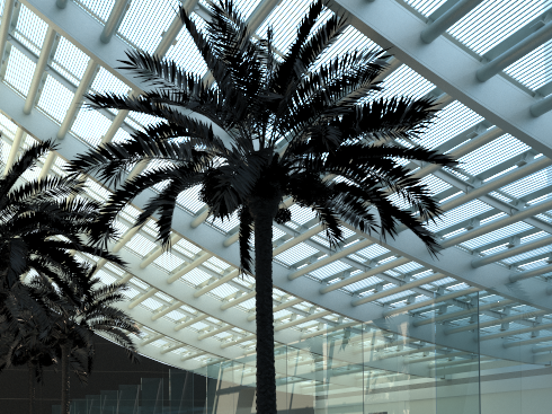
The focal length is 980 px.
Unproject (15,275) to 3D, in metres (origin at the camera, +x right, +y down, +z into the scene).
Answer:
(-4.20, 1.11, 15.89)

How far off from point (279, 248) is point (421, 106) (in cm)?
1179

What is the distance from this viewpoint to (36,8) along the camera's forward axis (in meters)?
18.7

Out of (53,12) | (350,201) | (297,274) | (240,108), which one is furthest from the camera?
(297,274)

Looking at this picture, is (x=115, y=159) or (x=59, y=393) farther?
(x=59, y=393)

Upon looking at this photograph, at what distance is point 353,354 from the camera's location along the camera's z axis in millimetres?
12693

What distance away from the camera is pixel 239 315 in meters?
31.5

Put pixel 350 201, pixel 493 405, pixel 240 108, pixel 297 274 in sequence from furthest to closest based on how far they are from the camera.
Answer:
pixel 297 274, pixel 350 201, pixel 240 108, pixel 493 405

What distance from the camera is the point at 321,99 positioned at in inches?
496

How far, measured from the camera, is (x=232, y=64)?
12.9m

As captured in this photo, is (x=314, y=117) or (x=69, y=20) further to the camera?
(x=69, y=20)

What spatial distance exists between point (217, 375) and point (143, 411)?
224 inches

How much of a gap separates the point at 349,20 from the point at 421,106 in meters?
2.12

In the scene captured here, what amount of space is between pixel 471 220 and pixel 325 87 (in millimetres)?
7793

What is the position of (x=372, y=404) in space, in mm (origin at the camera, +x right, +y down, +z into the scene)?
(1236, 2498, 12345)

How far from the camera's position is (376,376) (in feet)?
40.4

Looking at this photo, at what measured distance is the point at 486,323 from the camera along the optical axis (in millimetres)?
10032

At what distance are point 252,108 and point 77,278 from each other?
6463 millimetres

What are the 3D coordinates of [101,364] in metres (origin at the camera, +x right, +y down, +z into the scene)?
(-7.56, 6.79, 42.17)

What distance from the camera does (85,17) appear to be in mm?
18965

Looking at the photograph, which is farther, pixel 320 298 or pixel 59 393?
pixel 59 393

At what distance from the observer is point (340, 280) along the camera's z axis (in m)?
24.8

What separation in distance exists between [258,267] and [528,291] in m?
4.59
